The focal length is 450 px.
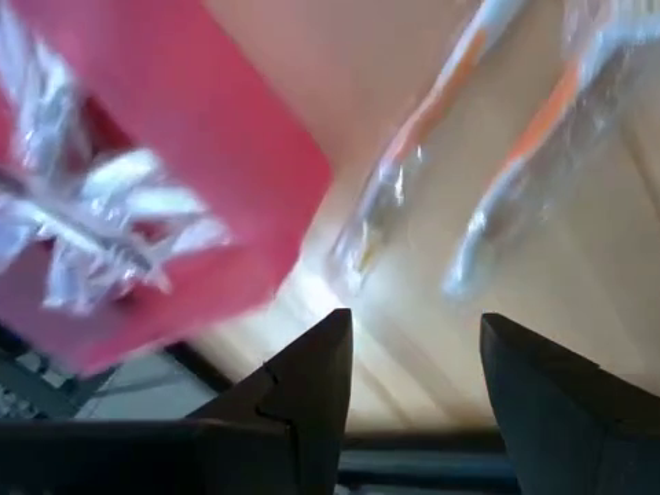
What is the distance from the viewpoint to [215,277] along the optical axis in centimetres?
24.0

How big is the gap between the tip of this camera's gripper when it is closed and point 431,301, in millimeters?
120

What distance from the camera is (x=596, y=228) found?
0.157 meters

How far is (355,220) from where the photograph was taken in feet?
0.686

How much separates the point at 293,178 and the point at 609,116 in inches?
4.41

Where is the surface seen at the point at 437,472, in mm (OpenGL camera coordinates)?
(78, -162, -312)

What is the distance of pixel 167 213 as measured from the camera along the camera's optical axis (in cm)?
23.0

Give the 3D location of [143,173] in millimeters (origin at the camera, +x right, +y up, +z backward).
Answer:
(-85, 34, -216)

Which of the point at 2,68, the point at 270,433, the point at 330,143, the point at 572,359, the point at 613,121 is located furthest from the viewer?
the point at 2,68

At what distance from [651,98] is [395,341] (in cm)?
17.8

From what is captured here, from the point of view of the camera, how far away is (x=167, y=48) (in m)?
0.154

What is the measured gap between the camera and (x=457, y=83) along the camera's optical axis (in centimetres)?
14.6

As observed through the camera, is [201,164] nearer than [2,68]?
Yes

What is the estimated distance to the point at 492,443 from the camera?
0.274 metres

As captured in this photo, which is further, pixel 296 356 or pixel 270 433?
pixel 296 356

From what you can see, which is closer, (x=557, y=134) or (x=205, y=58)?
(x=557, y=134)

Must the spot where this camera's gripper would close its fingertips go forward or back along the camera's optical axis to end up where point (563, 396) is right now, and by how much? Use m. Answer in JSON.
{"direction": "back", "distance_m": 0.043}

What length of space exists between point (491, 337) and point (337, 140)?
116 mm

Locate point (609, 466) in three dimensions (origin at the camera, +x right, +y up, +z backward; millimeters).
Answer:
(36, -29, -54)

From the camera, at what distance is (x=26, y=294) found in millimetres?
319

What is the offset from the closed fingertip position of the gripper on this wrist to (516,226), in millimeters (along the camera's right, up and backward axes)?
(53, 29, -64)

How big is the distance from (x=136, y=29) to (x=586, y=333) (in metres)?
0.214

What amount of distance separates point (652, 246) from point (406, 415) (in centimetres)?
20.8

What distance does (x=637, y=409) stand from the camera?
5.7 cm

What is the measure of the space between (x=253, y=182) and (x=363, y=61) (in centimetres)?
5.8

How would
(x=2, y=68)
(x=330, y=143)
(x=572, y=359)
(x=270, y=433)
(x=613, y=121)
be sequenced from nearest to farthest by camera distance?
(x=270, y=433)
(x=572, y=359)
(x=613, y=121)
(x=330, y=143)
(x=2, y=68)

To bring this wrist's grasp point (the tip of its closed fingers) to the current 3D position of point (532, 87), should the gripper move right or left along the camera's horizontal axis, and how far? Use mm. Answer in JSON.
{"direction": "right", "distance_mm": 43}
